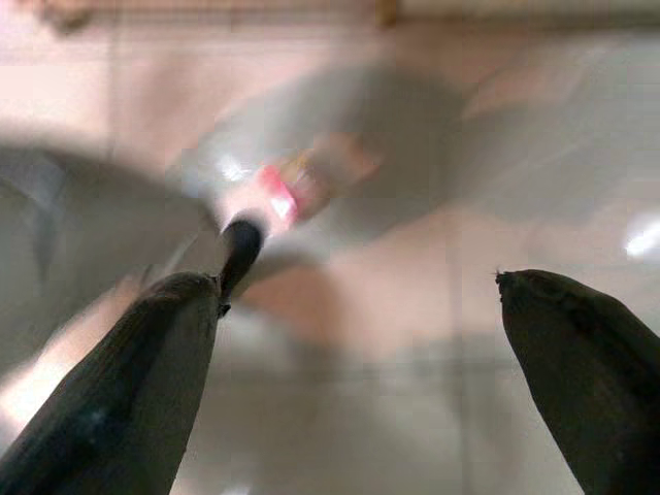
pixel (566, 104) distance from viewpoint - 854 mm
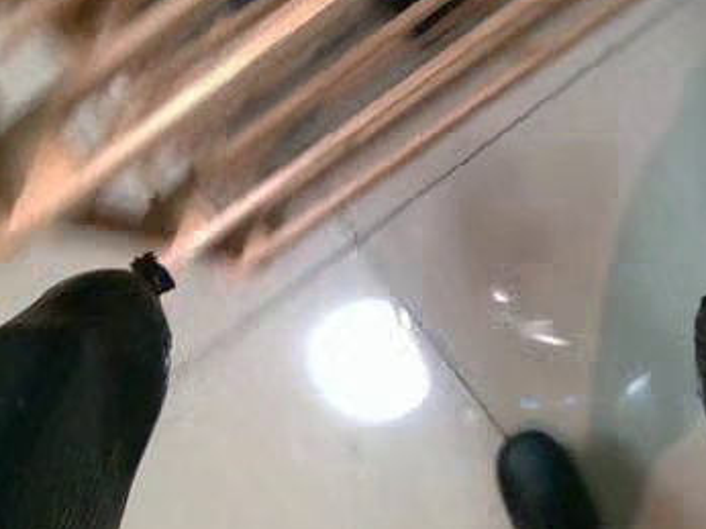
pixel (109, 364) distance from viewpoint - 82 mm
